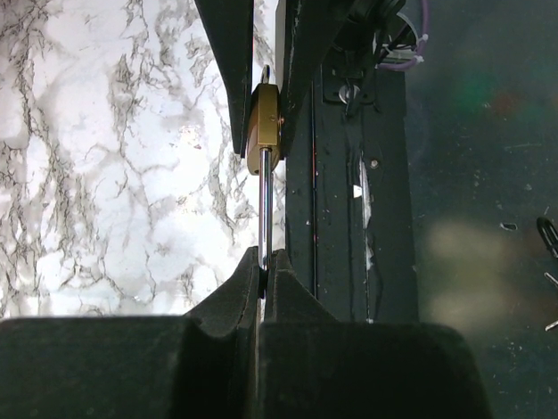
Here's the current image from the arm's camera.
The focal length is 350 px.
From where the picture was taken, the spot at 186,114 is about 43cm away.
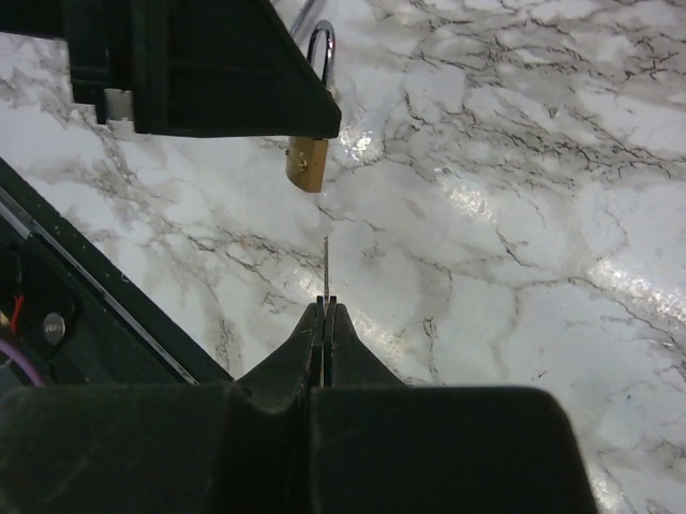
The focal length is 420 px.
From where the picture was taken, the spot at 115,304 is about 38cm away.
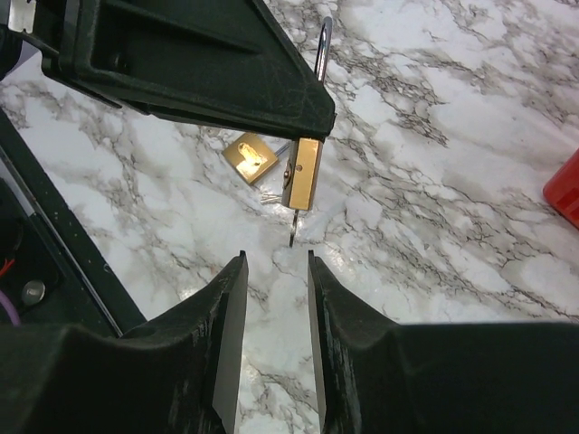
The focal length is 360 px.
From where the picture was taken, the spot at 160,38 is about 12cm away.
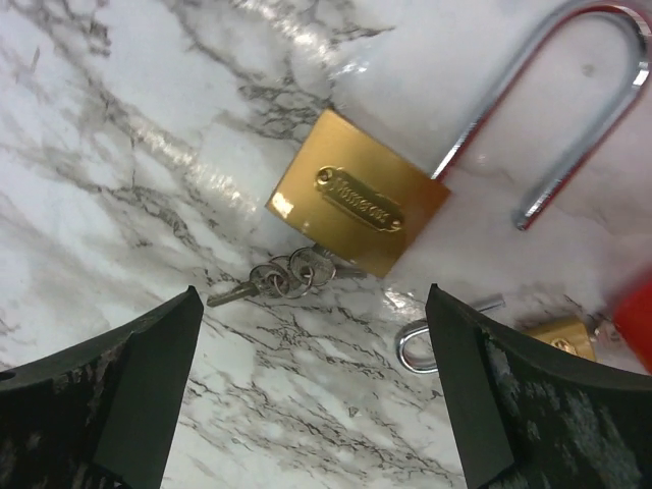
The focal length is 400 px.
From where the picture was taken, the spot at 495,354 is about 9cm away.
